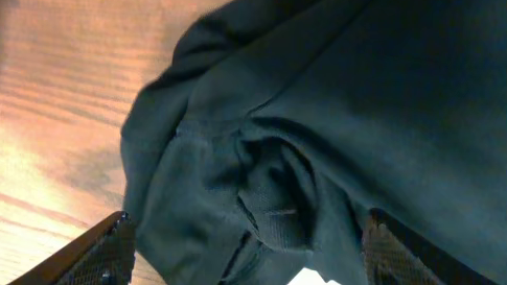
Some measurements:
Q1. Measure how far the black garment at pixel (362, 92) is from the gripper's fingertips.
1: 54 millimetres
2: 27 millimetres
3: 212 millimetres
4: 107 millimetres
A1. 4

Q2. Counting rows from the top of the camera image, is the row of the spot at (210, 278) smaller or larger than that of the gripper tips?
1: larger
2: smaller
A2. 1

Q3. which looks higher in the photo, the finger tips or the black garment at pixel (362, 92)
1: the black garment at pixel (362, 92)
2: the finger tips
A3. 1

